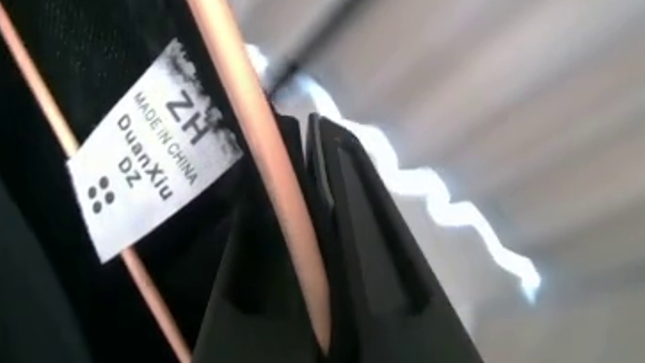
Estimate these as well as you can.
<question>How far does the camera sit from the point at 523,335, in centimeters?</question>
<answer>152.2</answer>
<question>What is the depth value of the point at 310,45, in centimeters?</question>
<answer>150.7</answer>
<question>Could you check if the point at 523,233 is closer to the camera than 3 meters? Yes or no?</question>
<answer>Yes.</answer>
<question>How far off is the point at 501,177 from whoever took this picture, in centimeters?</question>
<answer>157.5</answer>
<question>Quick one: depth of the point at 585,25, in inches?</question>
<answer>46.1</answer>
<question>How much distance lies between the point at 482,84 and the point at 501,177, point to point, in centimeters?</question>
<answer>29.5</answer>
